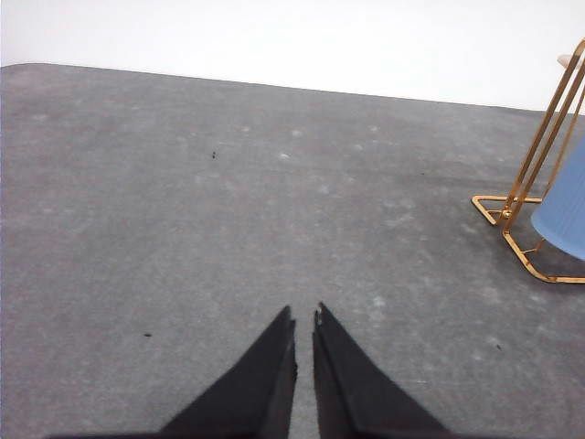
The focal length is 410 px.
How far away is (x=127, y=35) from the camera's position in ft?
2.118

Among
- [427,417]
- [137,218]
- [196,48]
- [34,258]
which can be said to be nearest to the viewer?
[427,417]

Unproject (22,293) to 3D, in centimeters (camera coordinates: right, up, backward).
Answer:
(-17.8, -4.7, -26.4)

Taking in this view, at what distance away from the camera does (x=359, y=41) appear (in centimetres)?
66.4

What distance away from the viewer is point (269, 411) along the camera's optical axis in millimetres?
76

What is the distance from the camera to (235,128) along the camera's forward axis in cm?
52.8

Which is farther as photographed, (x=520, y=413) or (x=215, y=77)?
(x=215, y=77)

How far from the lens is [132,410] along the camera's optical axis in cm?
20.9

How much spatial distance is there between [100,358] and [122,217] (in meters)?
0.141

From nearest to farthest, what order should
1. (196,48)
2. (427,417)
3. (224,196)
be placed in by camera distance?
(427,417)
(224,196)
(196,48)

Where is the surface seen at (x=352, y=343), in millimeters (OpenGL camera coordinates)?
(12, -31, -103)

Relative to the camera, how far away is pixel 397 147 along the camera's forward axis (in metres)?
0.535

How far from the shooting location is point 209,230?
34.2 cm

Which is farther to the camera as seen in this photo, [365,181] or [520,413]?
[365,181]

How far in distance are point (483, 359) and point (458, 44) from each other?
568 millimetres

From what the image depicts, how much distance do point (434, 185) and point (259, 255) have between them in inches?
9.24

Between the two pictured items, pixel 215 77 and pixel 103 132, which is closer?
pixel 103 132

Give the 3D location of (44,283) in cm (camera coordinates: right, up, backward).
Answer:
(-17.0, -4.3, -27.3)

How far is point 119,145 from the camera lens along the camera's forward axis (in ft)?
1.477

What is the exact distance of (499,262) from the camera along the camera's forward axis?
0.351 metres

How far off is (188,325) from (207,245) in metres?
0.081

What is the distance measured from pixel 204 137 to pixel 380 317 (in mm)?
319

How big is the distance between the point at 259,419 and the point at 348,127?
535 mm
